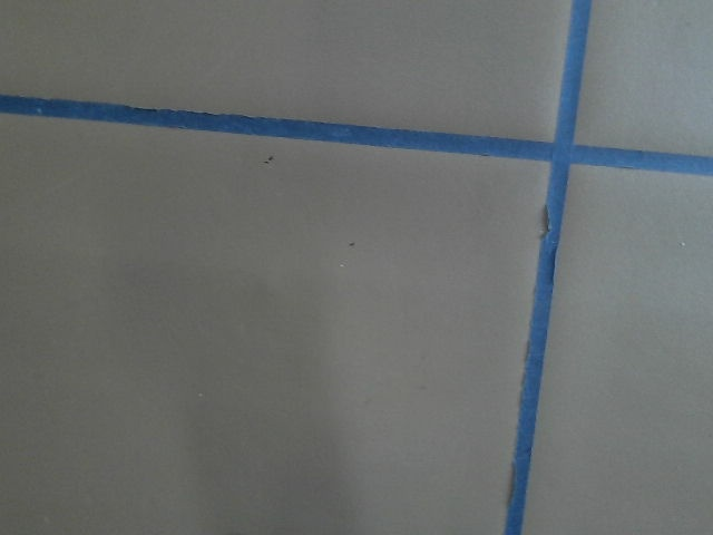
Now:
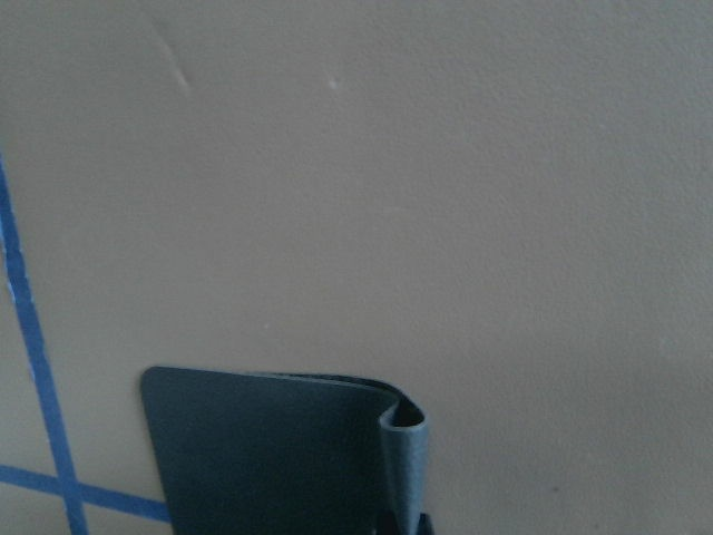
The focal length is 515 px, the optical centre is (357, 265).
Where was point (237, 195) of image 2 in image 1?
out of view
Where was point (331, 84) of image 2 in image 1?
[42, 515]
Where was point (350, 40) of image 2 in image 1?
[51, 501]
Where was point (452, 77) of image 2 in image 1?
[93, 520]
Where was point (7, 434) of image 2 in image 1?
out of view
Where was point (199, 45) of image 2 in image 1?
out of view
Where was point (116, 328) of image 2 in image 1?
out of view
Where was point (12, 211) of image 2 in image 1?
out of view
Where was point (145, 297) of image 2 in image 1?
out of view
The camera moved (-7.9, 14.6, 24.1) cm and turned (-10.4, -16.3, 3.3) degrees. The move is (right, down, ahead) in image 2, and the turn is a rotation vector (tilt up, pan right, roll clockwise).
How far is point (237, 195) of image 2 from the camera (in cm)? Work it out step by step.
Same point in image 1: out of view, so can't triangulate
Estimated depth ≈ 15.4 cm
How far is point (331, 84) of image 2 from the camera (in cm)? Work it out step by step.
Same point in image 1: (42, 515)
Lens distortion: small
With the camera's turn undone = (42, 515) rotated by (10.4, 16.3, -3.3) degrees = (240, 398)
Disparity in y = 398 − 84 = 314 px
Pixels from centre = 398 − 265 = 133 px
Depth = (focal length × move down − pixels from centre × move ahead) / disparity = (515 × 14.6 − 133 × 24.1) / 314 = (7519 − 3205.3) / 314 = 4313.7 / 314 = 13.7 cm
